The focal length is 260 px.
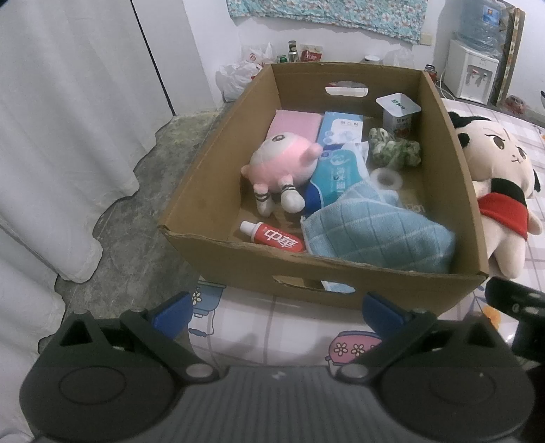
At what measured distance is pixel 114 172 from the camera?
94.0 cm

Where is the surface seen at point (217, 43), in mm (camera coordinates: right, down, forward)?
(-328, -1045, 1259)

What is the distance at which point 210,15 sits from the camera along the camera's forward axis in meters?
1.123

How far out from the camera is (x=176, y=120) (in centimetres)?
141.9

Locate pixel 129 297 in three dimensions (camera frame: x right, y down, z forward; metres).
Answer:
(-0.486, 0.250, 0.765)

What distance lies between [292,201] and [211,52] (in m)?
1.350

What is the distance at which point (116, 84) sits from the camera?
0.911 m

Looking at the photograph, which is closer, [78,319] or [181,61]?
[78,319]

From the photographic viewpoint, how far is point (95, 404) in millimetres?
37

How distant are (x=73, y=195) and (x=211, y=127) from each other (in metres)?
0.763

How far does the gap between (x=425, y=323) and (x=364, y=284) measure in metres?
0.134

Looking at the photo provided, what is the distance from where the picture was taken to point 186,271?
2.622 feet

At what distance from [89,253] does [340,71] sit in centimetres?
101.0

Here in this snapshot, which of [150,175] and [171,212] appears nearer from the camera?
[171,212]

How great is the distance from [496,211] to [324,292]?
222 mm

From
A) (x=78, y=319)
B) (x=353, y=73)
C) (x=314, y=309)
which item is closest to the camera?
(x=78, y=319)

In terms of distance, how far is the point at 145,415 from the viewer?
3.8cm

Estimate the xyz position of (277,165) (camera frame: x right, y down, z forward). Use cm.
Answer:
(0.6, -6.9, 31.6)

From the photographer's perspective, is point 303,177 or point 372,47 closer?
point 303,177

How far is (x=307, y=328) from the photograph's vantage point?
0.868 feet

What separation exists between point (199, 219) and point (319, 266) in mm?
147

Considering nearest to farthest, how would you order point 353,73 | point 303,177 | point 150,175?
point 303,177
point 353,73
point 150,175

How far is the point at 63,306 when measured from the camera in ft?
2.416
